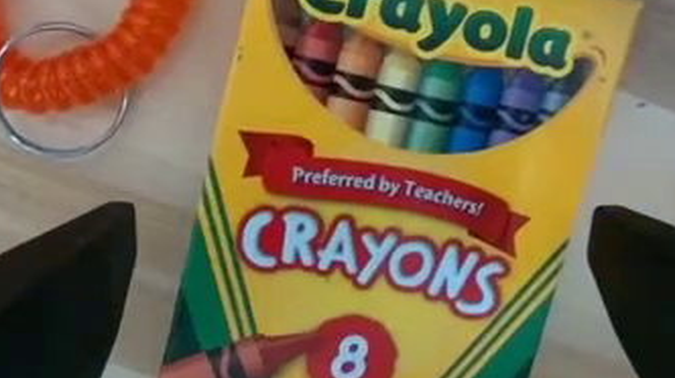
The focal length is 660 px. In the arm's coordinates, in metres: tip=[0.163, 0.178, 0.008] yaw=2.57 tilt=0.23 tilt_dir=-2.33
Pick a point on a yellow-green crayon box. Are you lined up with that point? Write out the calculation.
Yellow-green crayon box: at (415, 145)
Spot straight below the gripper: (358, 206)
Gap right in the image ≈ 0.010 m
Gap up in the image ≈ 0.011 m
Image right, in the arm's axes = (cos(yaw), sin(yaw)) = (cos(2.57), sin(2.57)) = (-0.841, 0.541)
Image up, in the arm's axes = (-sin(yaw), cos(yaw)) = (-0.541, -0.841)
Move = gap right × image right + gap up × image up = 0.010 × (-0.841, 0.541) + 0.011 × (-0.541, -0.841) = (-0.014, -0.004) m
New position = tip + move = (0.163, 0.178) + (-0.014, -0.004) = (0.149, 0.174) m
Length of the move = √((-0.014)² + (-0.004)²) = 0.015 m
Lined up (within 0.02 m)? 0.015 < 0.02, so yes
